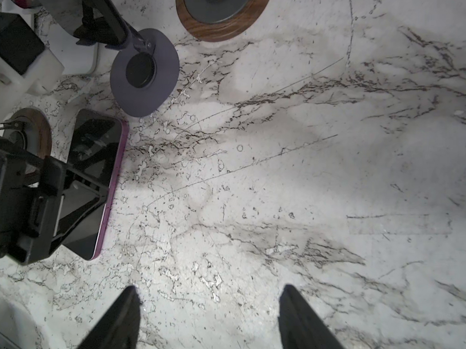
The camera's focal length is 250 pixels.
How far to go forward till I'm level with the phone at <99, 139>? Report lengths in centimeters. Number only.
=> 18.9
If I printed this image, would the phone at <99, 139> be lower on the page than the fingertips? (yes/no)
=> no
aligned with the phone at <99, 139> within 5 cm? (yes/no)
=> no
